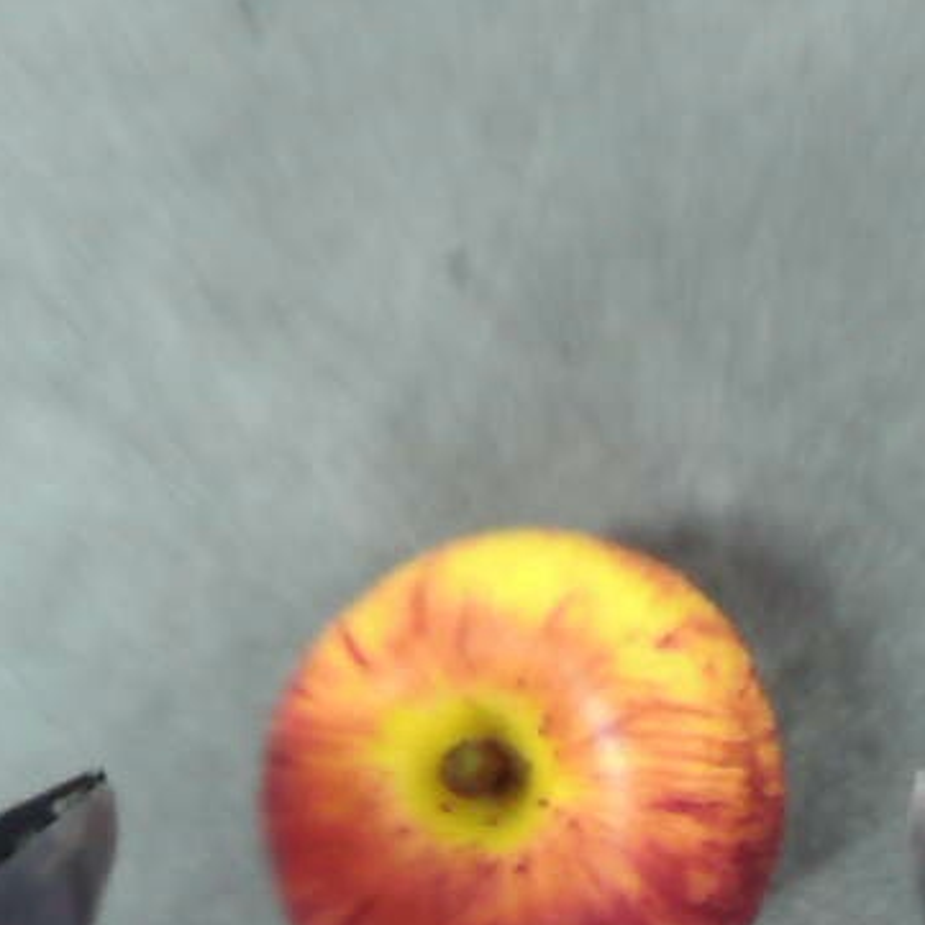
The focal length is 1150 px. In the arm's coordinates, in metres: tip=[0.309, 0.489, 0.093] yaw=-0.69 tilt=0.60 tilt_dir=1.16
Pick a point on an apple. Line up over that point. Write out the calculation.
Apple: pixel (523, 787)
Where the gripper would land: (541, 806)
Error right in the image: about -0.003 m
Error up in the image: about 0.003 m
Image right, in the arm's axes = (cos(yaw), sin(yaw)) = (cos(-0.69), sin(-0.69)) = (0.771, -0.637)
Image up, in the arm's axes = (-sin(yaw), cos(yaw)) = (0.637, 0.771)
Move = error right * image right + error up * image up = -0.003 * (0.771, -0.637) + 0.003 * (0.637, 0.771) = (0.000, 0.004) m
New position = tip + move = (0.309, 0.489) + (0.000, 0.004) = (0.309, 0.493) m
Length of the move = sqrt(0.000^2 + 0.004^2) = 0.004 m
Lined up before moving (within 0.02 m)? 0.004 < 0.02, so yes
